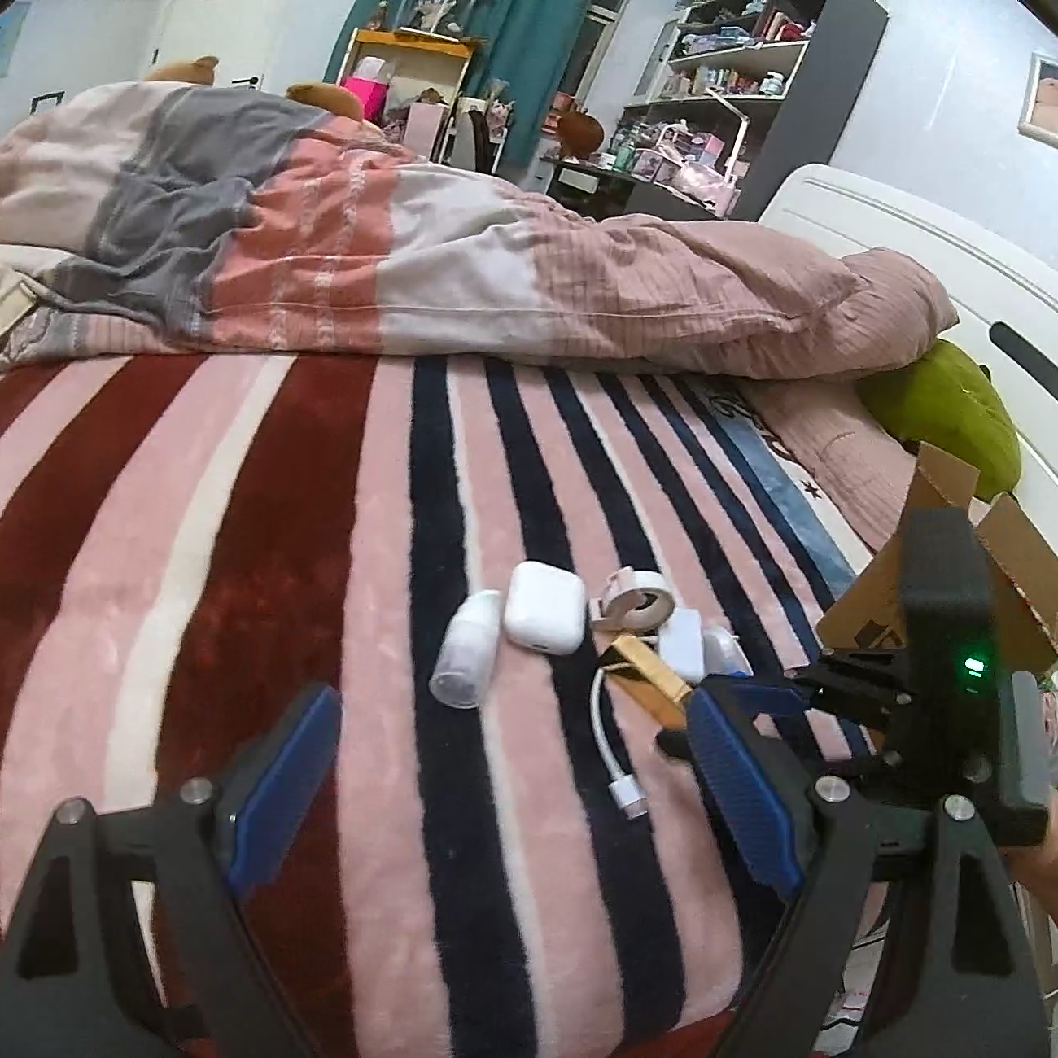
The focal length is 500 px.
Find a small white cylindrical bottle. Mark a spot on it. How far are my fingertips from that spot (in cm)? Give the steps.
Where the fingertips would meet: pixel (514, 681), depth ≈ 13.1 cm
Small white cylindrical bottle: pixel (467, 660), depth ≈ 21.6 cm
Ahead = object depth − fingertip depth = 21.6 − 13.1 = 8.5 cm
Right of the fingertips ≈ -2.1 cm
Down from the fingertips ≈ 1.3 cm
Total distance = √(ahead² + right² + down²) = √(8.5² + (-2.1)² + 1.3²) = 8.9 cm
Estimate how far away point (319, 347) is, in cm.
39.0
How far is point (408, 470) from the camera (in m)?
0.32
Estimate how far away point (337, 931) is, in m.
0.13
